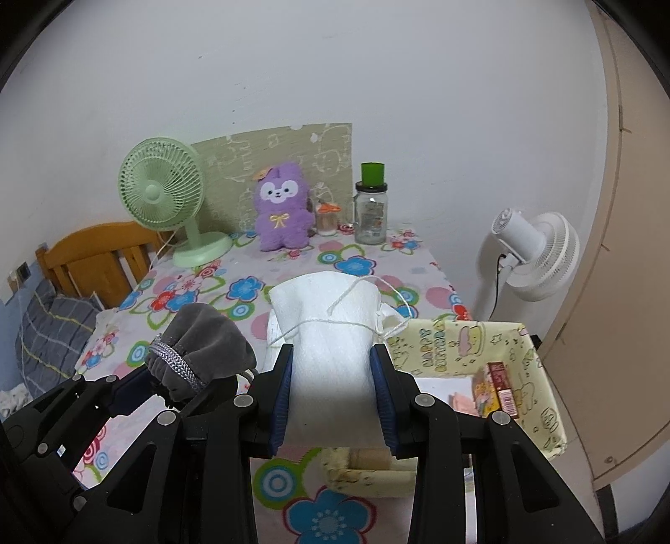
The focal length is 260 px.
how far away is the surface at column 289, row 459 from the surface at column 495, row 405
22.1 cm
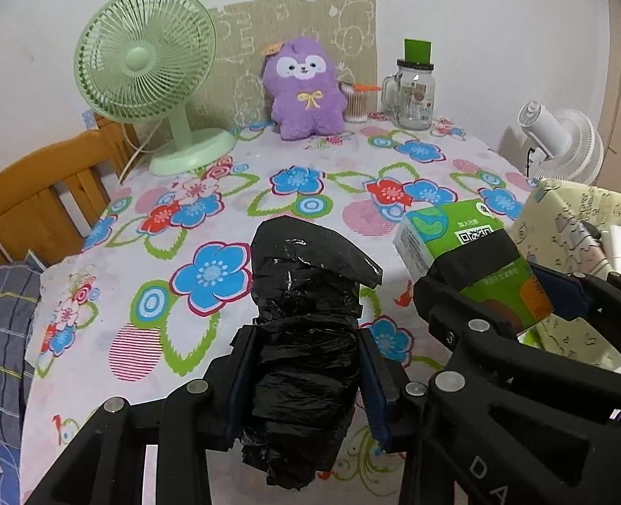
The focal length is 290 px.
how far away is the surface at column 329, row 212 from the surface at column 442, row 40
59.1 cm
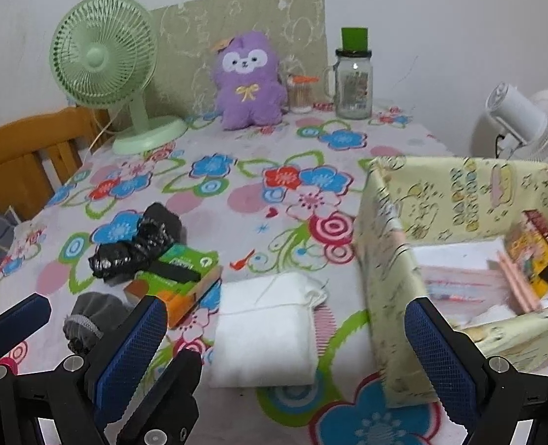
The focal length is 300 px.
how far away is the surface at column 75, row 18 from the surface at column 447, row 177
59.8 cm
